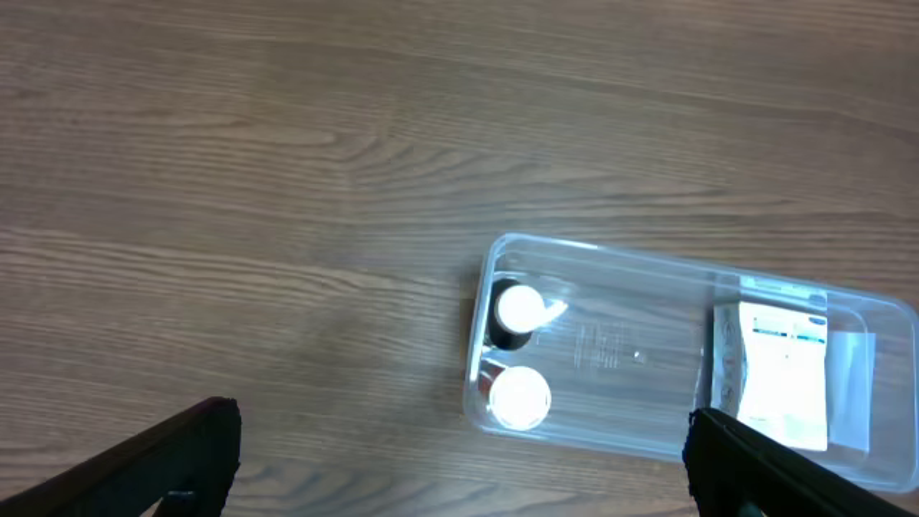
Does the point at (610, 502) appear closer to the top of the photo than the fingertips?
no
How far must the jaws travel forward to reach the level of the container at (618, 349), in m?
0.262 meters
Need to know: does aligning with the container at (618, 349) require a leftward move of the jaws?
no
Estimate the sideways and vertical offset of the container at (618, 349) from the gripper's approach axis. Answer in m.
right 0.139 meters; down 0.179 meters
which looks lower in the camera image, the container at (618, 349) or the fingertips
the fingertips
